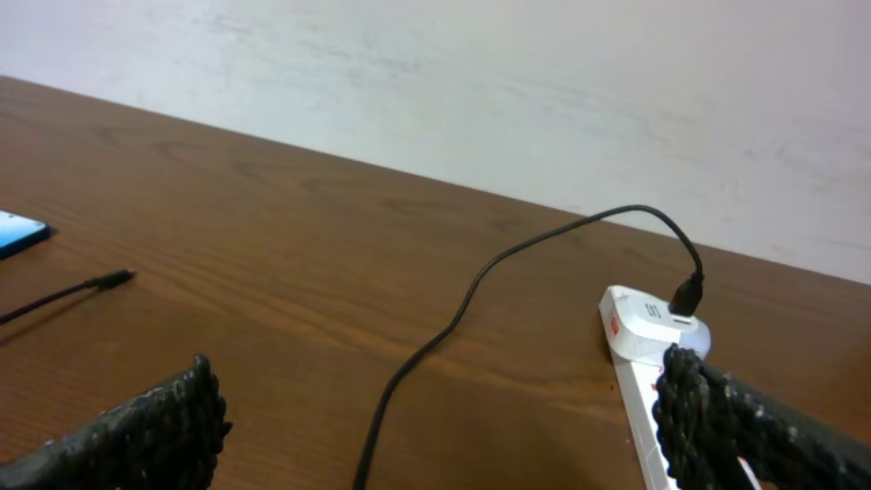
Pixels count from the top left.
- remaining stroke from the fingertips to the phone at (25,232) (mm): 258
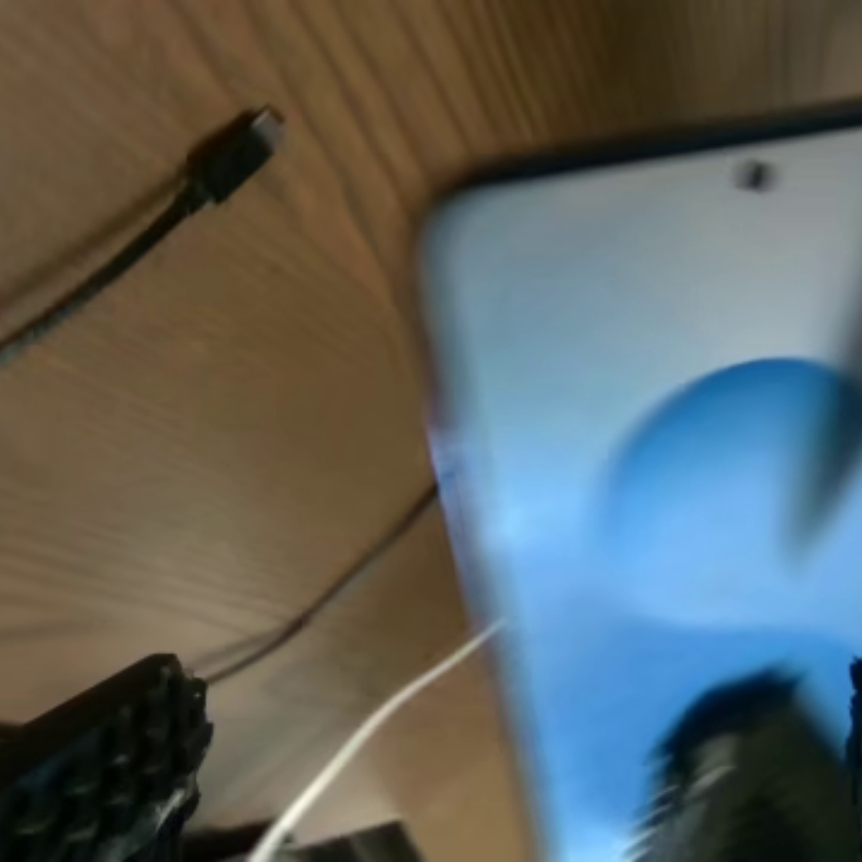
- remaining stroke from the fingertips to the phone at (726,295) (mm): 15
